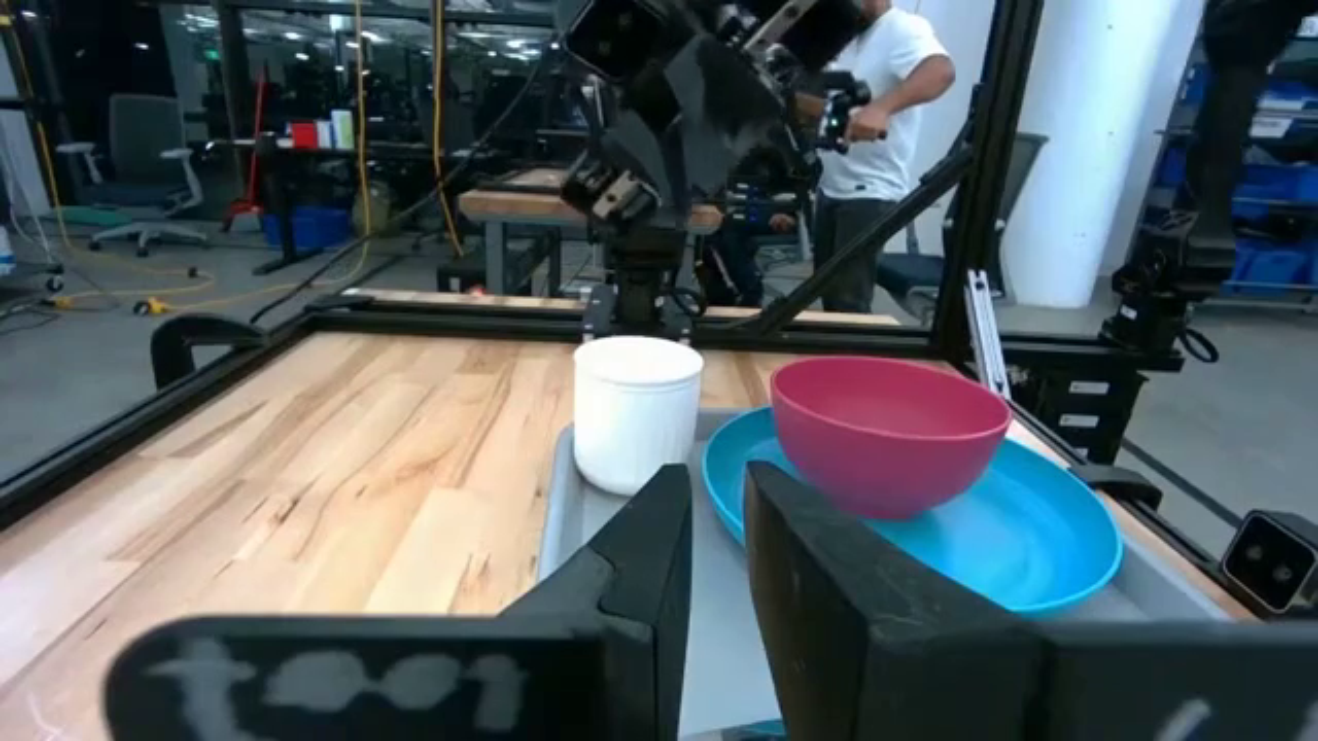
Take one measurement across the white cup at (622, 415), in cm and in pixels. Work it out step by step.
Physical size ≈ 8.1 cm
Edges: (575, 415), (697, 415)
Size in pixels = 697 - 575 = 122 px
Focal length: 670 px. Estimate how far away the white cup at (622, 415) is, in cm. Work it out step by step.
Distance from the camera = focal length · physical size / size in pixels = 670 · 8.1 / 122 = 44.5 cm
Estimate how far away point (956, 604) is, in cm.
6.2
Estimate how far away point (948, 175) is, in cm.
72.6
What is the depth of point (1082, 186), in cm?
368.6
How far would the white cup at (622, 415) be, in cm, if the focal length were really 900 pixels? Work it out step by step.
Distance from the camera = focal length · physical size / size in pixels = 900 · 8.1 / 122 = 59.8 cm
